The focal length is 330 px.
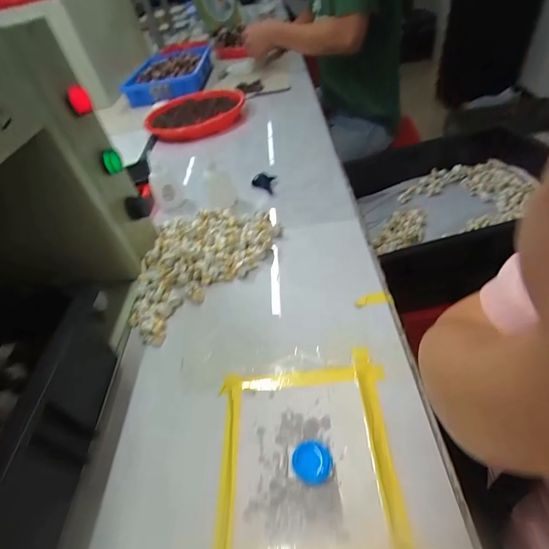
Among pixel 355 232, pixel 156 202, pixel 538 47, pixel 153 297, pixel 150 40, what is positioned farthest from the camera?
pixel 538 47

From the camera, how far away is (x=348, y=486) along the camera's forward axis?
9.52 inches

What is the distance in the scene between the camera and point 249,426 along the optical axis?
0.286m

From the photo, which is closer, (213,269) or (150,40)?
(213,269)

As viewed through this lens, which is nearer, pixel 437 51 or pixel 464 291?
pixel 464 291

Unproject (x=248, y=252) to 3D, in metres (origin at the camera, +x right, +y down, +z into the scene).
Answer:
(-0.035, -0.029, 0.435)

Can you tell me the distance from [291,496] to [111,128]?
1313mm

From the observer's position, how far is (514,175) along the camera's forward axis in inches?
26.28

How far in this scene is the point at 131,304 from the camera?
0.402m

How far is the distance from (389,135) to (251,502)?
3.848 feet

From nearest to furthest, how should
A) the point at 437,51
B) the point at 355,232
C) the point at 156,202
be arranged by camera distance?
the point at 355,232 → the point at 156,202 → the point at 437,51

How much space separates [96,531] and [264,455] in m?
0.141

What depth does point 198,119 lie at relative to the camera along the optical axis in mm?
963

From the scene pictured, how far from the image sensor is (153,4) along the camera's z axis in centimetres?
162.2

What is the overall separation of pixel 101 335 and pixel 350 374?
0.297m

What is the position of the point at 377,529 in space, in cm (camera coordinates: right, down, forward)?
(7.0, 17.2, 22.3)

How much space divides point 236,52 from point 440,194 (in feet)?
3.681

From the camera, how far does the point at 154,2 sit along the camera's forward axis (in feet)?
5.315

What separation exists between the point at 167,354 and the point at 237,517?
0.569ft

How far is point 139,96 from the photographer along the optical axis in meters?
1.061

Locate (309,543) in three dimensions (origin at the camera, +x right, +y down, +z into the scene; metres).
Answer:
(0.023, 0.181, 0.222)

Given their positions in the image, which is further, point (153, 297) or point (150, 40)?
point (150, 40)

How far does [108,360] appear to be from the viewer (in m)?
0.392
